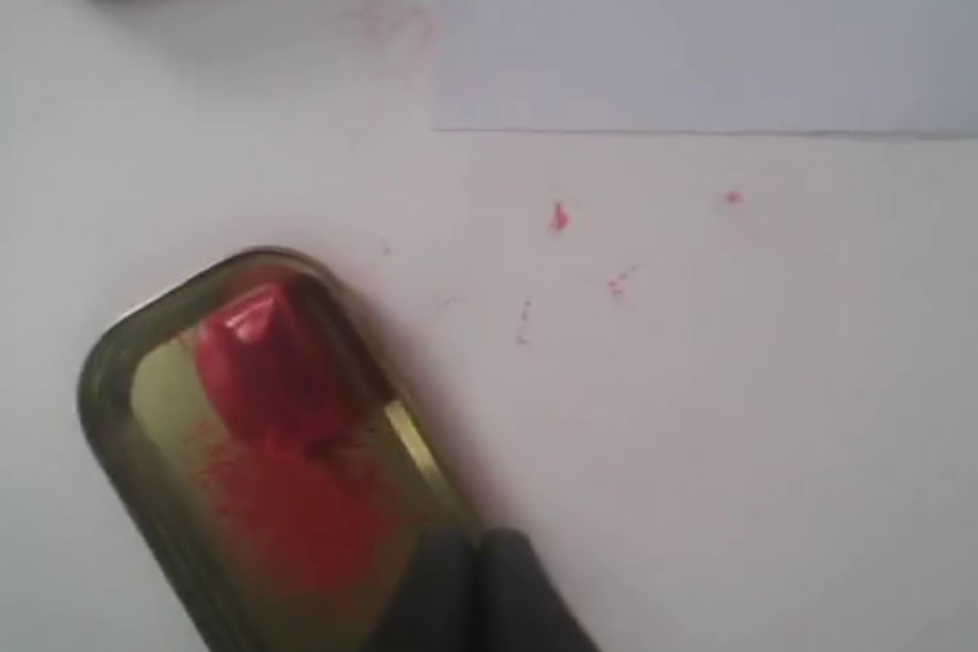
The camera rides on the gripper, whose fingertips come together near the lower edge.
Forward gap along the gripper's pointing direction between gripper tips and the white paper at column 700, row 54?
Approximately 16.5 centimetres
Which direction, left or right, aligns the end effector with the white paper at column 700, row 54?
Right
